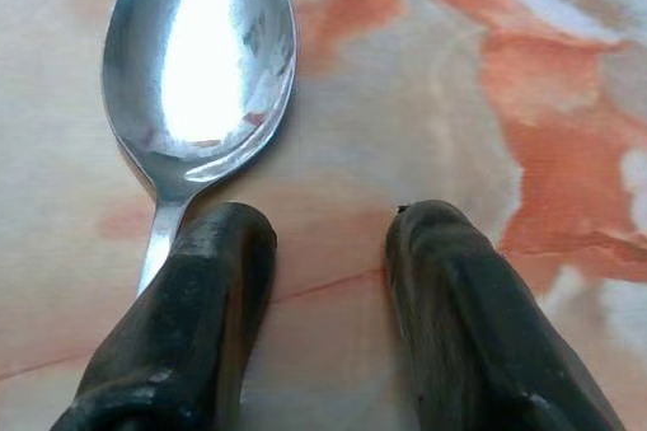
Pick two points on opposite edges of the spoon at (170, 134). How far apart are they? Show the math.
Actual size ≈ 3.6 cm
Endpoints: (115, 134), (273, 134)
Apparent size = 273 − 115 = 158 px
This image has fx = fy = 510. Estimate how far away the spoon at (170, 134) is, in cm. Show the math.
Distance = focal length × actual size / apparent size = 510 × 3.6 / 158 = 11.6 cm
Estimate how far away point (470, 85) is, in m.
0.132
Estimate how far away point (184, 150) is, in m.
0.116
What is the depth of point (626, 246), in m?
0.120
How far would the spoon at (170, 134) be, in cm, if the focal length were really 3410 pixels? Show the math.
Distance = focal length × actual size / apparent size = 3410 × 3.6 / 158 = 77.7 cm
